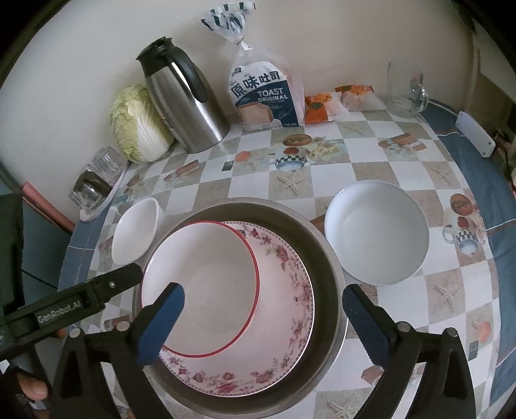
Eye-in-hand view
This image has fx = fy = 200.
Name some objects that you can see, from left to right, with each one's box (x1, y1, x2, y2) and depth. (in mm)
1. clear glass mug: [90, 146, 126, 186]; 471 mm
2. white bowl: [112, 198, 163, 266]; 307 mm
3. metal basin: [152, 198, 348, 419]; 168 mm
4. floral plate: [160, 221, 314, 397]; 168 mm
5. bag of toast bread: [201, 2, 305, 131]; 286 mm
6. orange snack package: [305, 92, 348, 124]; 317 mm
7. white bowl: [324, 180, 429, 285]; 194 mm

